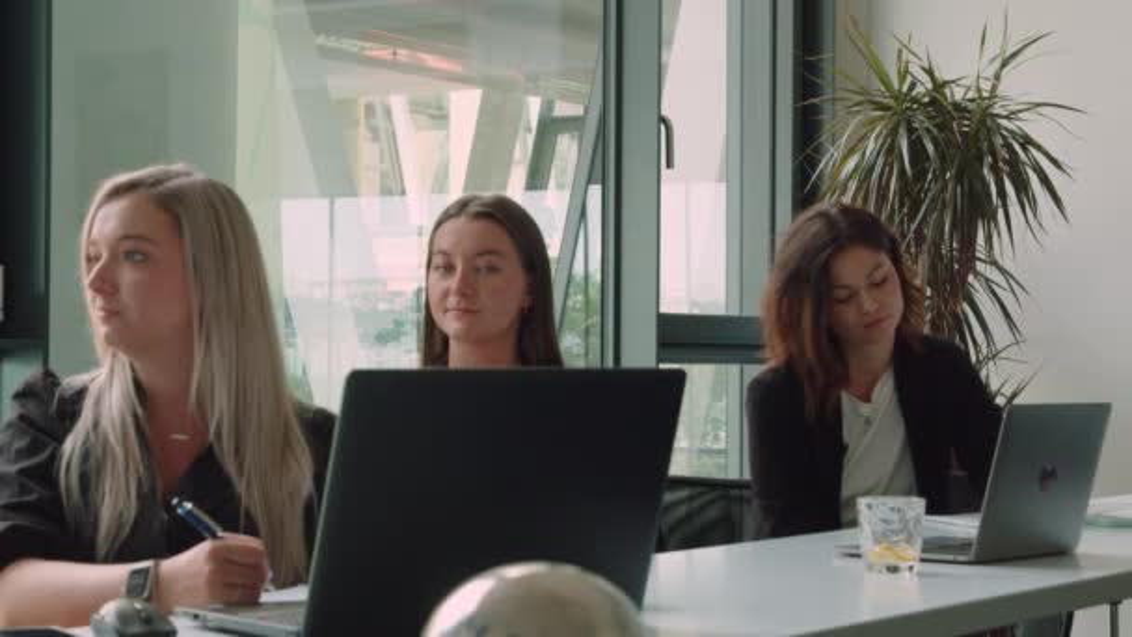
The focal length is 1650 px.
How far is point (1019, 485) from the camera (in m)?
2.38
